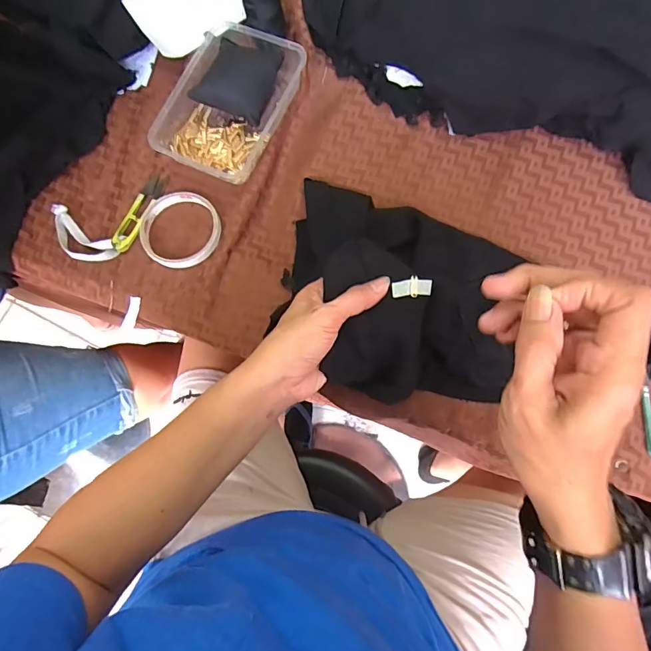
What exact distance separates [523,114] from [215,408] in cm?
42.2

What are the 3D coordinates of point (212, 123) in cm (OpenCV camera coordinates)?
(-13.0, -23.4, 48.9)

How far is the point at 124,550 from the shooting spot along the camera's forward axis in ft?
1.049

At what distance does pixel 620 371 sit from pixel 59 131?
596 millimetres

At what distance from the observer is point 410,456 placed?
39.75 inches

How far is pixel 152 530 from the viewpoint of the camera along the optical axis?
32.7cm

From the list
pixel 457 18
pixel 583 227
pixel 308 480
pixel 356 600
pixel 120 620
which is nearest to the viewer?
pixel 120 620

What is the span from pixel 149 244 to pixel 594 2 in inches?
18.91

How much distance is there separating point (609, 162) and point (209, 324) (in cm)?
47.1

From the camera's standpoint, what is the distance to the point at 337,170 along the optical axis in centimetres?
48.6

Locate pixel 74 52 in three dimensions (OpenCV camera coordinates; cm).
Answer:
(-28.8, -31.4, 48.6)

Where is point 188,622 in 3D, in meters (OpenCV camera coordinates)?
(-0.085, 0.185, 0.264)

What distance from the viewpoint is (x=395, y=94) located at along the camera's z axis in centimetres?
47.0

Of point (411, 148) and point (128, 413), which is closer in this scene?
point (411, 148)

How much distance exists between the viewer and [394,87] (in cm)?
46.5

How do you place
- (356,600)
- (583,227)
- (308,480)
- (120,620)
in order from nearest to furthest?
(120,620), (356,600), (583,227), (308,480)

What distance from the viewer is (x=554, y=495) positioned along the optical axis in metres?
0.226

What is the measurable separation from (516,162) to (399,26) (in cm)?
19.1

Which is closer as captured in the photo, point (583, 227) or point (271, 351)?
point (271, 351)

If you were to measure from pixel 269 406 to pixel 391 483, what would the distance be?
80.5 cm

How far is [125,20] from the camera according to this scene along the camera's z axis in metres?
0.474

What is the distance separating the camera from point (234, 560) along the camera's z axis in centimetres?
36.9
